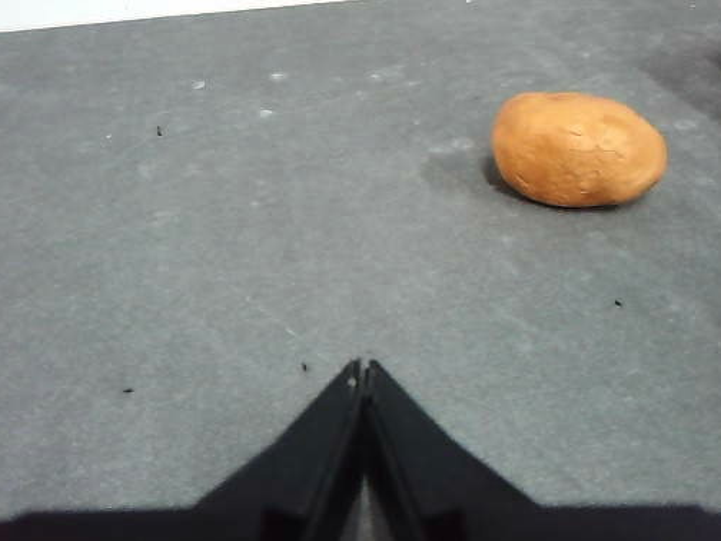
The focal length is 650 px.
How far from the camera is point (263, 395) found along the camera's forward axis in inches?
10.41

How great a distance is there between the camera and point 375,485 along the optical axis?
0.359ft

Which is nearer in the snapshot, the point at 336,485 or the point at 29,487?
the point at 336,485

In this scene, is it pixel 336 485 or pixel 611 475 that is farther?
pixel 611 475

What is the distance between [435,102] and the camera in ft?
1.589

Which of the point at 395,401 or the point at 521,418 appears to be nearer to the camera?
the point at 395,401

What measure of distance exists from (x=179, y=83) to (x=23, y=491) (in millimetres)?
378

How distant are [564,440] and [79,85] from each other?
47.7cm

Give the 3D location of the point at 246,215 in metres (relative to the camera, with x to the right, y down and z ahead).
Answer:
(-0.065, -0.032, 0.371)

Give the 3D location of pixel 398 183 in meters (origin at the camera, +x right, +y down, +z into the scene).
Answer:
(0.023, -0.053, 0.392)

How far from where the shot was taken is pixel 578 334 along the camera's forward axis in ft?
0.935

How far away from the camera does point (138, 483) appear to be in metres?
0.235

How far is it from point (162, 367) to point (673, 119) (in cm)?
37.2

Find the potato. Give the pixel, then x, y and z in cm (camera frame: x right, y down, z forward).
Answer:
(578, 149), at (11.3, -6.3, 33.6)

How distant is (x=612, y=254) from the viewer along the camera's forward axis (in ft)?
1.084

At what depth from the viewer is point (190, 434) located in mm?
251

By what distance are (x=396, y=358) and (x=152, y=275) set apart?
5.38 inches

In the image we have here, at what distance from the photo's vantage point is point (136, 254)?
1.133 feet
